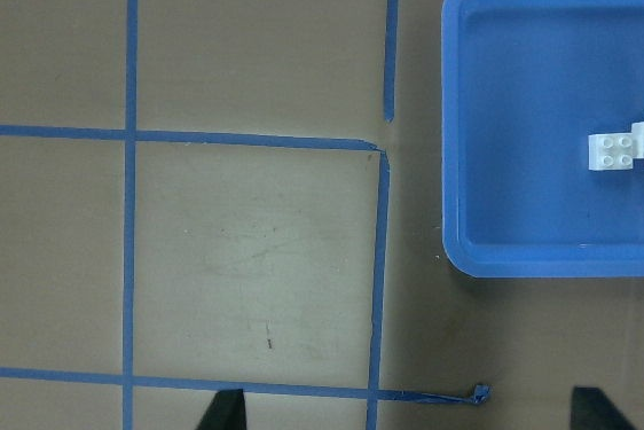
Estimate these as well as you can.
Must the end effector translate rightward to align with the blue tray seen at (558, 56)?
Yep.
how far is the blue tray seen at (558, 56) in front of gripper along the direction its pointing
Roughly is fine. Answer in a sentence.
Looking down the gripper's axis, the fingertips are behind the blue tray seen at (558, 56) by 0.34 m.
